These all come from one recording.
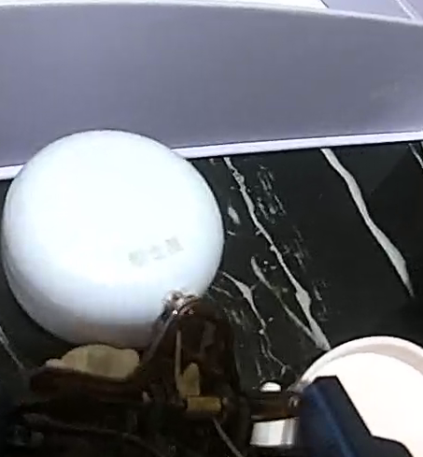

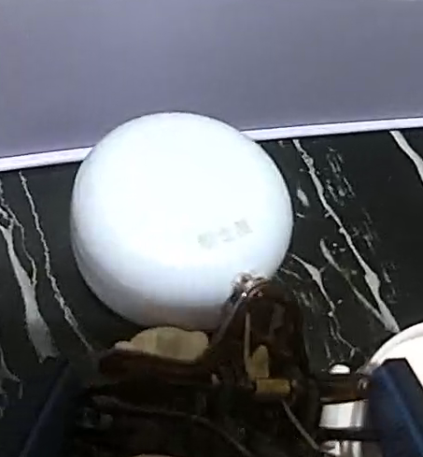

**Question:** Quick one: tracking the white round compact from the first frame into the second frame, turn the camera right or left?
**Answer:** right

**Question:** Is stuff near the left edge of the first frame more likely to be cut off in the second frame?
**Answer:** no

